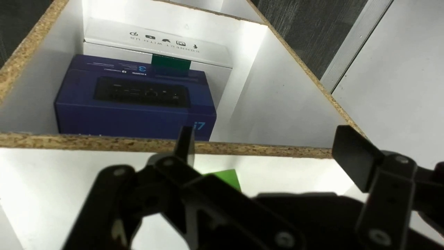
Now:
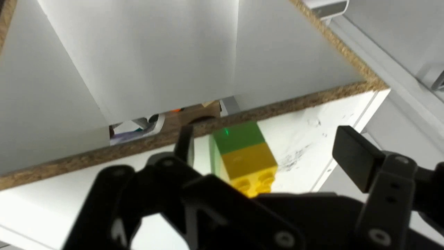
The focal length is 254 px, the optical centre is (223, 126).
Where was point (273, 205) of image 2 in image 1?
on the gripper
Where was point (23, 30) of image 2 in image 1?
out of view
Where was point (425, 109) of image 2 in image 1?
out of view
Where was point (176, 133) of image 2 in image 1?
moved
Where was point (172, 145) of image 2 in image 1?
moved
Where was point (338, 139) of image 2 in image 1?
on the gripper
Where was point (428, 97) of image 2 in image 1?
out of view
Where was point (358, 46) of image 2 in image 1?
hidden
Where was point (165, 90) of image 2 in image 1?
out of view
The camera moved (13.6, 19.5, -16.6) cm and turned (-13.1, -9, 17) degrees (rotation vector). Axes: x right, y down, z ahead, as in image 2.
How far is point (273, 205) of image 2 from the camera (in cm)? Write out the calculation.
Match in image 1: it moves with the camera, so can't triangulate
Depth ≈ 9.0 cm
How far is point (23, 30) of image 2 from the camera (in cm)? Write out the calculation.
Match in image 1: out of view, so can't triangulate
Depth ≈ 29.9 cm
